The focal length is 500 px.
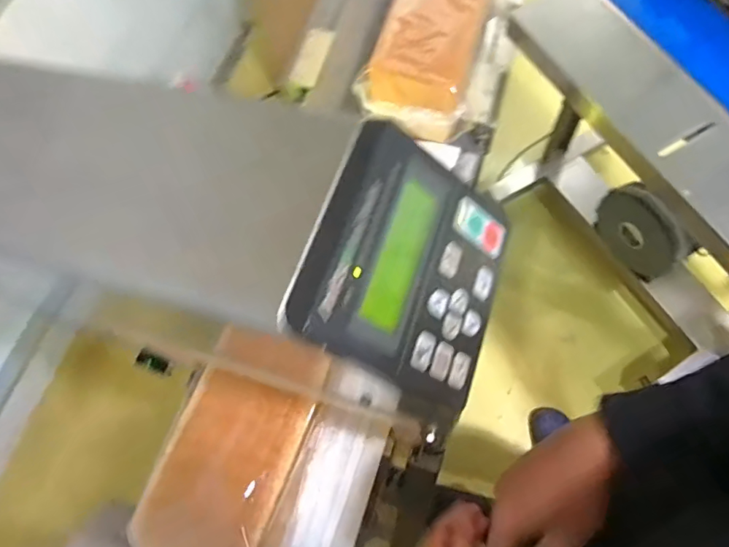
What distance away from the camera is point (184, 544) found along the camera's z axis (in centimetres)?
53.7

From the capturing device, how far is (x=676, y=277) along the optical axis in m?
1.257

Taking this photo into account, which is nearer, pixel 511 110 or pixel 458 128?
pixel 458 128

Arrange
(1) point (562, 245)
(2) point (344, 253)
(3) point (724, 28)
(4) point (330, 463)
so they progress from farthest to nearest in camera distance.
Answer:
1. (1) point (562, 245)
2. (3) point (724, 28)
3. (4) point (330, 463)
4. (2) point (344, 253)

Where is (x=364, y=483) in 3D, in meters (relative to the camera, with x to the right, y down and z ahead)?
(0.002, 0.272, 0.657)

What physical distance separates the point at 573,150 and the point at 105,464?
1.561 meters

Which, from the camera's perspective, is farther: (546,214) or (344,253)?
(546,214)

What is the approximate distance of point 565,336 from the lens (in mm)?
1345

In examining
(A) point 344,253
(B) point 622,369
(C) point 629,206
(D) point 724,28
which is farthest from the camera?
(B) point 622,369

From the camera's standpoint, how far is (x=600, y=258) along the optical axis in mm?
1412

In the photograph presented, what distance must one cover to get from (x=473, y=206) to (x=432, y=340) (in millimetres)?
105

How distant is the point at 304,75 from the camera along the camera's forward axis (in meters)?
0.921

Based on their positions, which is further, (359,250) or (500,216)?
(500,216)

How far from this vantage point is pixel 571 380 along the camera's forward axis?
52.25 inches

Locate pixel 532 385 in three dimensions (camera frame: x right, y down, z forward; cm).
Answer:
(46.0, 30.3, 134.2)

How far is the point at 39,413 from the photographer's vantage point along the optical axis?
134.5cm

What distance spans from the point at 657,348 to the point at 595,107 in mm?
881

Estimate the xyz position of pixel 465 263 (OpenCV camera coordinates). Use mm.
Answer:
(73, -7, 355)

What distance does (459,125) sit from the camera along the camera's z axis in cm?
82.7

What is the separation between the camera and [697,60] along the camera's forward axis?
0.858 m

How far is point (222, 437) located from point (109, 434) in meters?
1.018

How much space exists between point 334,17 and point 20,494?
51.58 inches

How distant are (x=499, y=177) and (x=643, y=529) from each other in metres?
1.257
